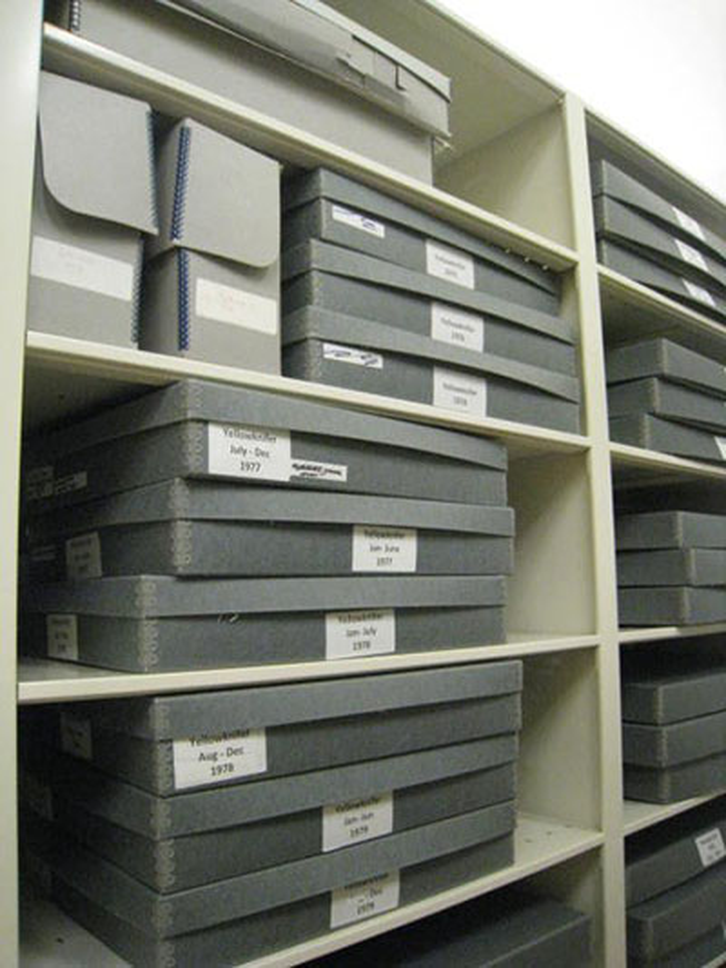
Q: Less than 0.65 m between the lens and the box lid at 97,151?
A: Nope
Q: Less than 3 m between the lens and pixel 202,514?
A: Yep
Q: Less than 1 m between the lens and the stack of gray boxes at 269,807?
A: Nope
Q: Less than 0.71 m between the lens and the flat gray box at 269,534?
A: Nope
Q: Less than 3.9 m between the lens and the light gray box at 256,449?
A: Yep
